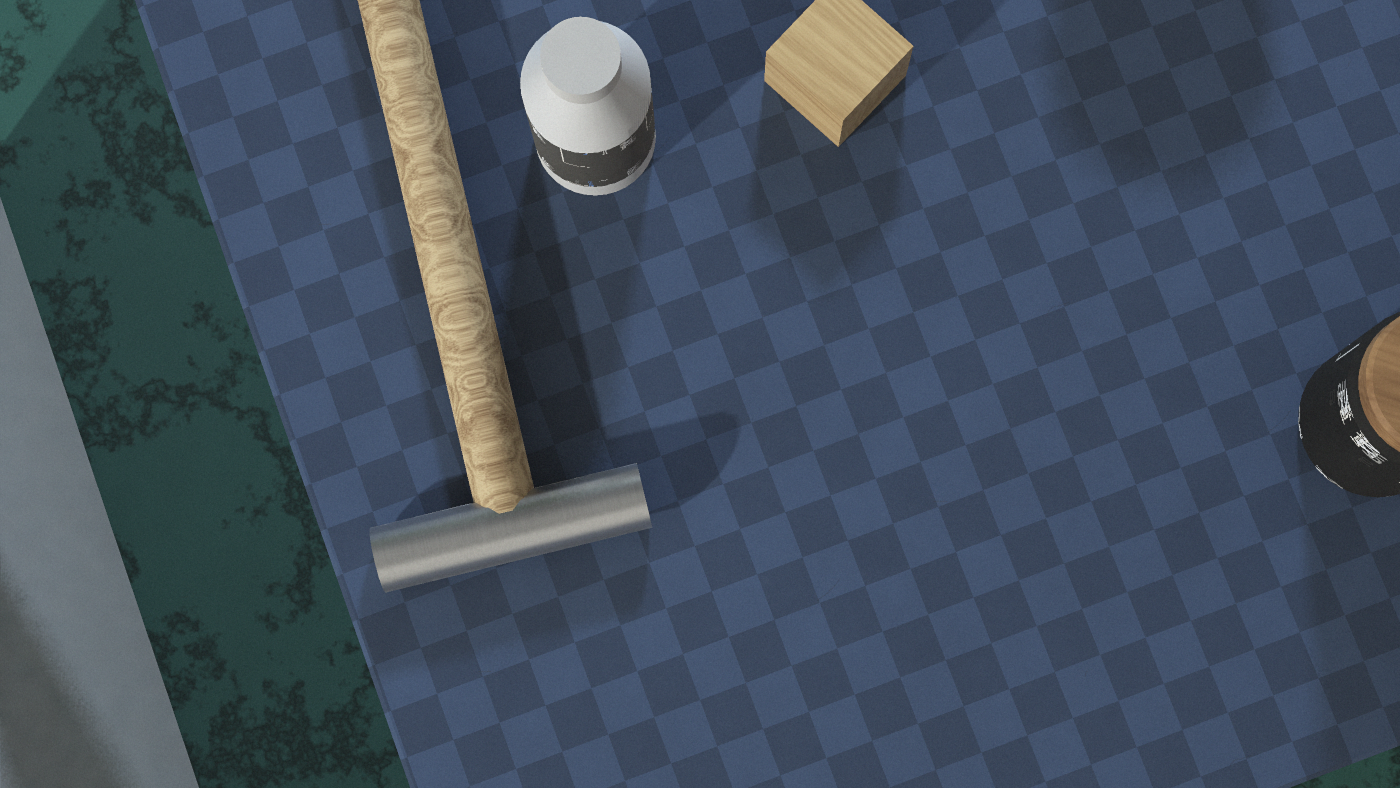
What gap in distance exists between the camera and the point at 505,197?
3.472 feet

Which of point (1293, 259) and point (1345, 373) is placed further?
point (1293, 259)

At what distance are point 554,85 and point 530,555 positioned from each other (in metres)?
0.19

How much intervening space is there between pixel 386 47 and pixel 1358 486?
43.1cm

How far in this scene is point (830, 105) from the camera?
1.02m

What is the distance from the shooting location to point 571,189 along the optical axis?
41.59 inches

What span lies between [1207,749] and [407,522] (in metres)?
0.33

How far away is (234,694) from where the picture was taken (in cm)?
174.1

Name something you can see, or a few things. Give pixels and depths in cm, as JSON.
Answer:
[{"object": "hammer", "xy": [469, 352], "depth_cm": 102.2}, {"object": "block", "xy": [837, 64], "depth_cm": 102.3}]

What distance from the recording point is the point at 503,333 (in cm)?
104.9

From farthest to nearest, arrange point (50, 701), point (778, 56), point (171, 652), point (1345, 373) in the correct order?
point (171, 652) > point (50, 701) > point (778, 56) > point (1345, 373)

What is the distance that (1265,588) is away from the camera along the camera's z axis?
103.0 cm

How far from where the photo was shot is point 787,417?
1.04 m

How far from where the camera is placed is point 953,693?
1.02m

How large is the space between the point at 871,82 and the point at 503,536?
0.766 feet

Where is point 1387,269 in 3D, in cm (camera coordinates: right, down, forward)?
(28.4, -5.1, 105.0)

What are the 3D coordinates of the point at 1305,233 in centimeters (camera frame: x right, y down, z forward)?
(25.0, -6.6, 105.3)

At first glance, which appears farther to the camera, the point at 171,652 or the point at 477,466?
the point at 171,652
